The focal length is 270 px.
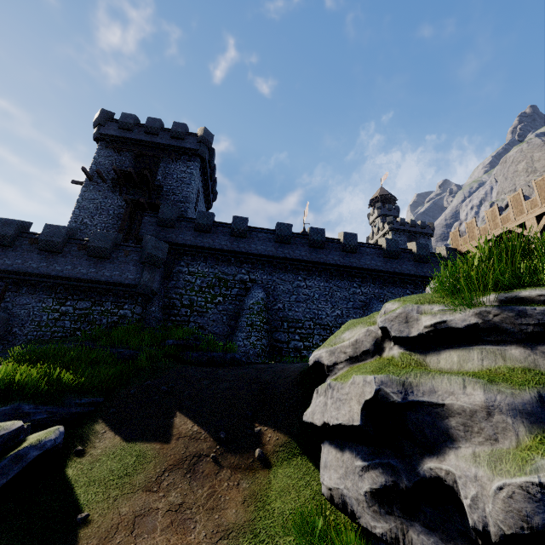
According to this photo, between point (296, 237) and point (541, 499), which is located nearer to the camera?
point (541, 499)

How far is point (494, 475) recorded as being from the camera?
3.33 m

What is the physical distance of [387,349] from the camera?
5.98m

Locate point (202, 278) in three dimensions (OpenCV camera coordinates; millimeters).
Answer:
(-5728, 521, 22219)

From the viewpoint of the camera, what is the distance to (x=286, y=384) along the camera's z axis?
1091 centimetres

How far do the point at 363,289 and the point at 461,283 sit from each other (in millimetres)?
19812

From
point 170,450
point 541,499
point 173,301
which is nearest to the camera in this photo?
point 541,499

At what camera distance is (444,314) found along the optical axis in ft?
16.5

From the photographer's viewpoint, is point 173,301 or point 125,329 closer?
point 125,329

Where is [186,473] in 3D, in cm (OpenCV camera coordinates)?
(-236, 552, 750)

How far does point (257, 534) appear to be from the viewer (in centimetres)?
612

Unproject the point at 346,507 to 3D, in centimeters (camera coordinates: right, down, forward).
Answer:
(142, 453, 524)

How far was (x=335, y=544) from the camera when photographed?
4.96 meters

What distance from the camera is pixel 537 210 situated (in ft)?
62.2

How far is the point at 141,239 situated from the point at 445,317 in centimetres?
2218

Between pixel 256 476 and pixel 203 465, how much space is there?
158 centimetres

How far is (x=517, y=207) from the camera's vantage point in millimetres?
20406

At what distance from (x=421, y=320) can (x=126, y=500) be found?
25.6ft

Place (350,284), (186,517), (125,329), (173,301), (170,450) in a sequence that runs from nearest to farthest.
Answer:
(186,517), (170,450), (125,329), (173,301), (350,284)

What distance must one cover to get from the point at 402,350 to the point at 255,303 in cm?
1577

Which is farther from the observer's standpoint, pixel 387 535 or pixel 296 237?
pixel 296 237

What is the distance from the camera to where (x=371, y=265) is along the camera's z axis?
960 inches

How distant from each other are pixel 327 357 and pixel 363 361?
985 mm
